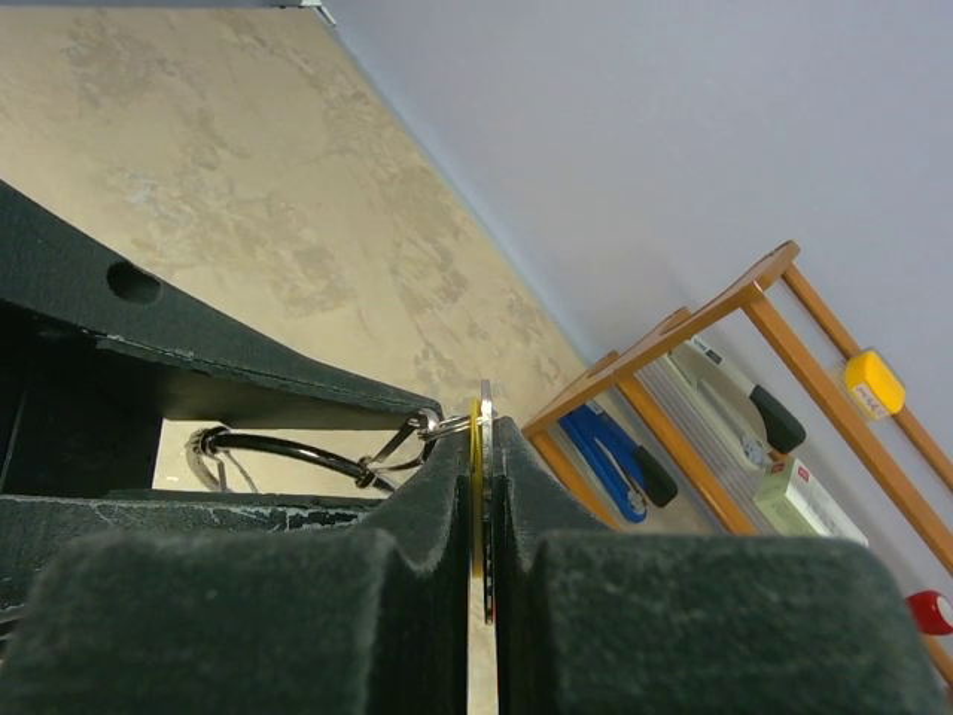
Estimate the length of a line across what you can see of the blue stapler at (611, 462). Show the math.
Actual span: about 5.7 cm
Opposite edges: (595, 474), (637, 444)
Span in pixels = sqrt((637 - 595)^2 + (474 - 444)^2) = 52 px
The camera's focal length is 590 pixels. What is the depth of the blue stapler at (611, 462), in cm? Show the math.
Depth = focal length * actual span / span in pixels = 590 * 5.7 / 52 = 64.7 cm
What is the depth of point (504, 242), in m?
0.77
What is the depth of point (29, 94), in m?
0.51
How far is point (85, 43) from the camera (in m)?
0.56
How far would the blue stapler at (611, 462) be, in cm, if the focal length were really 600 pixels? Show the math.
Depth = focal length * actual span / span in pixels = 600 * 5.7 / 52 = 65.8 cm
